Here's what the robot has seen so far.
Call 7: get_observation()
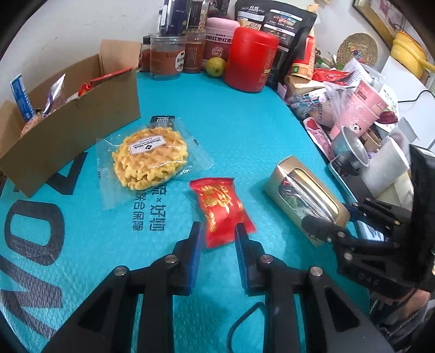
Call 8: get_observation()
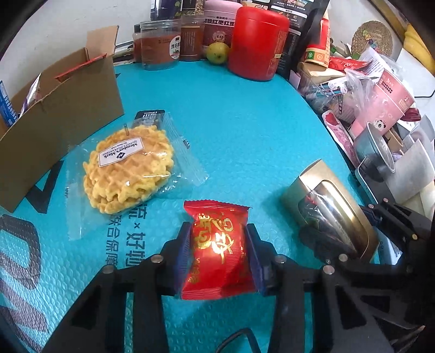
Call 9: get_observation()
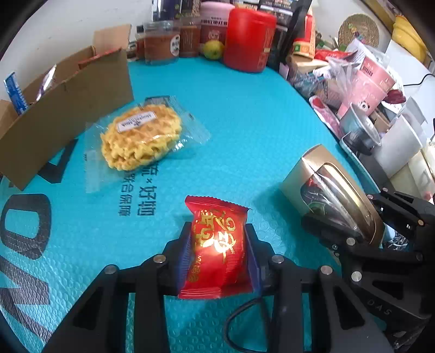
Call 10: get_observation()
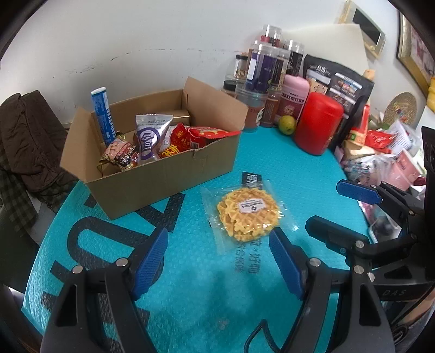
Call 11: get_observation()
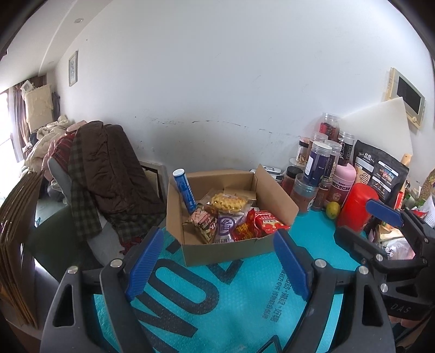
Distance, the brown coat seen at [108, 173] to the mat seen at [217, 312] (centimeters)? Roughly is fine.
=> 72 cm
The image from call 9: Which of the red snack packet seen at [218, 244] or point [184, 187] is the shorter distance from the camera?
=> The red snack packet seen at [218, 244]
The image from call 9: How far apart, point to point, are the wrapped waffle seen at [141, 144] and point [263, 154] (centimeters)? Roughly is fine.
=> 13 cm
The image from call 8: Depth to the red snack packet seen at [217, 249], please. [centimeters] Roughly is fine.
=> 9 cm
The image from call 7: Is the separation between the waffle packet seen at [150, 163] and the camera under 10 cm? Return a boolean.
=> False
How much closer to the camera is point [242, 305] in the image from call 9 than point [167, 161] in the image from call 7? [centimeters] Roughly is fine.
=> 7 cm
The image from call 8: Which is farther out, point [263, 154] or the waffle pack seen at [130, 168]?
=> Point [263, 154]
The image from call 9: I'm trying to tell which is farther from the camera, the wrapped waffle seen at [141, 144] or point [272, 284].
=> The wrapped waffle seen at [141, 144]
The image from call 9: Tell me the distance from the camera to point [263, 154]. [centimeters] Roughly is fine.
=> 18 cm
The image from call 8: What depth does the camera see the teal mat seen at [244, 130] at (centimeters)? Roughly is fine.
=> 19 cm
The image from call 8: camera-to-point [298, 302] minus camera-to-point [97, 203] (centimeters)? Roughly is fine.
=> -6 cm
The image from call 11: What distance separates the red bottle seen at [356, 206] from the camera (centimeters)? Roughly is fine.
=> 34 cm
